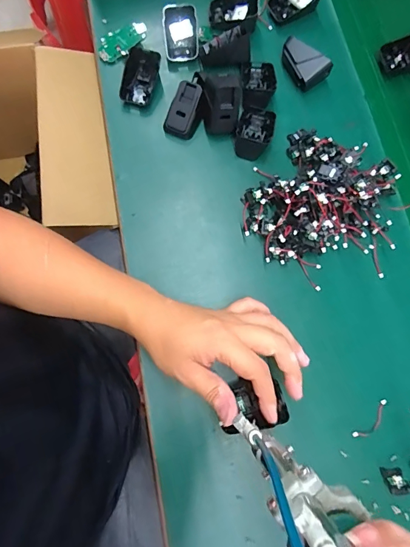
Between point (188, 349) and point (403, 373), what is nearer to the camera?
point (188, 349)

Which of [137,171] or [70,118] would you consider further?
[70,118]

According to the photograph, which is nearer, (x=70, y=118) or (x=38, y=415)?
(x=38, y=415)

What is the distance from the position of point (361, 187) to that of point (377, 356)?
0.190m

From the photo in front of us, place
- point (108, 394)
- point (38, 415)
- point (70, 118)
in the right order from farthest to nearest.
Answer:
point (70, 118)
point (108, 394)
point (38, 415)

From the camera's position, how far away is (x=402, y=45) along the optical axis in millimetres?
497

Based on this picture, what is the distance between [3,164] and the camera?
3.180ft

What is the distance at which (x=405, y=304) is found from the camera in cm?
46.7

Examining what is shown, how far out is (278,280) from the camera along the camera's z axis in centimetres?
46.5

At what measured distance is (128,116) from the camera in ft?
1.605

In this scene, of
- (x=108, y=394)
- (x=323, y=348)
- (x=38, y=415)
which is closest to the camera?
(x=38, y=415)

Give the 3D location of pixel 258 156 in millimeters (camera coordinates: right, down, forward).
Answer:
(68, -154, 486)

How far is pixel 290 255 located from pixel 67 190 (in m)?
0.376

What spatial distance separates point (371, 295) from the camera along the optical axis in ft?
1.542

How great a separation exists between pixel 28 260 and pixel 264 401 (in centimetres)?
26.4

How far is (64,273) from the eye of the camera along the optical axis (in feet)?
1.285

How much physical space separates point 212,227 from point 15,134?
2.245 ft

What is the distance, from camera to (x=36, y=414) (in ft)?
1.172

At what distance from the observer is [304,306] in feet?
1.522

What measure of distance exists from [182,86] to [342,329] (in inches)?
13.58

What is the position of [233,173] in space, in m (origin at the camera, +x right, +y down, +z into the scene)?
(0.036, -0.133, 0.486)

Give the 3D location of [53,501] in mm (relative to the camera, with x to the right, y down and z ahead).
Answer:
(-133, 193, 358)

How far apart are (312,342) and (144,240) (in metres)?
0.226
